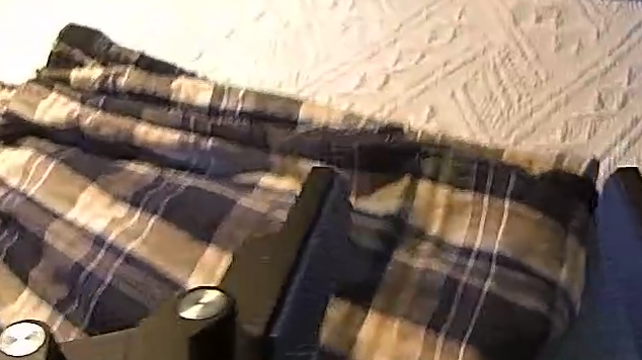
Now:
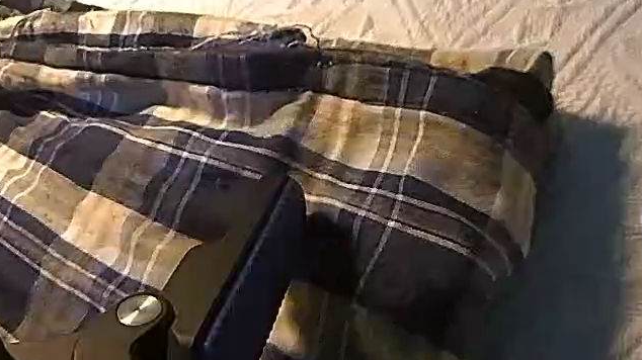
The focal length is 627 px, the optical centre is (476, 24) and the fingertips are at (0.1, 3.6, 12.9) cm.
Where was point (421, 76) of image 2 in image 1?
[503, 173]
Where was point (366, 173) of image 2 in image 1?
[462, 247]
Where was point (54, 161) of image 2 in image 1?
[163, 214]
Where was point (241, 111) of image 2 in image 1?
[349, 187]
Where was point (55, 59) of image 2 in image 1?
[154, 118]
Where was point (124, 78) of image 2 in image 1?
[231, 146]
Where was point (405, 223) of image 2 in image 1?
[498, 288]
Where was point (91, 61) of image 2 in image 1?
[198, 127]
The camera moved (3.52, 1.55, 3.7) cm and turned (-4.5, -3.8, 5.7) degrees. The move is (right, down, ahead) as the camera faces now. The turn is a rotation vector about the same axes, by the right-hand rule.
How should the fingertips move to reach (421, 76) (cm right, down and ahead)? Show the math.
In image 1: (503, 173)
Lens distortion: small
Without the rotation = (503, 173) rotated by (4.5, 3.8, -5.7) degrees = (556, 117)
Disparity in x = 556 - 421 = 135 px
Pixels from centre = 556 - 476 = 80 px
Depth = (focal length * move right - pixels from centre * move ahead) / disparity = (627 * 3.52 - 80 * 3.7) / 135 = (2207.04 - 296) / 135 = 1911.04 / 135 = 14.2 cm
Right of the camera = (x - centre x) * depth / focal length = (421 - 476) * 14.2 / 627 = -1.2 cm
Down from the camera = (y - centre y) * depth / focal length = (76 - 24) * 14.2 / 627 = 1.2 cm
Offset = (right, down, depth) - fingertips = (-1.2, 1.2, 14.2) - (0.1, 3.6, 12.9) = (-1.3, -2.4, 1.3) cm
Between the fingers? no
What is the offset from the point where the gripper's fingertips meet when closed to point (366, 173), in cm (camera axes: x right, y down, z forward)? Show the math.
In image 1: (462, 247)
Lens distortion: small
Without the rotation = (462, 247) rotated by (4.5, 3.8, -5.7) degrees = (523, 192)
Disparity in x = 523 - 366 = 157 px
Pixels from centre = 523 - 476 = 47 px
Depth = (focal length * move right - pixels from centre * move ahead) / disparity = (627 * 3.52 - 47 * 3.7) / 157 = (2207.04 - 173.9) / 157 = 2033.14 / 157 = 12.9 cm
Right of the camera: about -2.4 cm
Down from the camera: about 3.2 cm
Offset = (right, down, depth) - fingertips = (-2.4, 3.2, 12.9) - (0.1, 3.6, 12.9) = (-2.5, -0.4, 0.0) cm
Between the fingers? maybe
